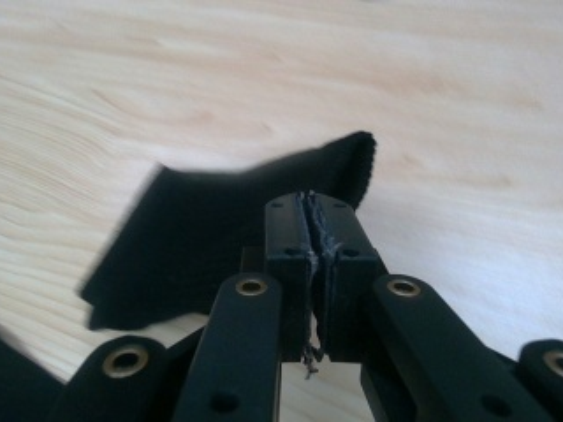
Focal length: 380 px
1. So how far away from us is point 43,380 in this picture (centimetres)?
17.5 centimetres.
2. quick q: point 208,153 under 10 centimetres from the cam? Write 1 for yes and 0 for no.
0
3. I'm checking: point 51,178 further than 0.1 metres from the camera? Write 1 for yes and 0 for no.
1
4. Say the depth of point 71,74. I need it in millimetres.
281 millimetres.
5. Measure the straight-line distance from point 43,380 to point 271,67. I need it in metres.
0.226 metres.
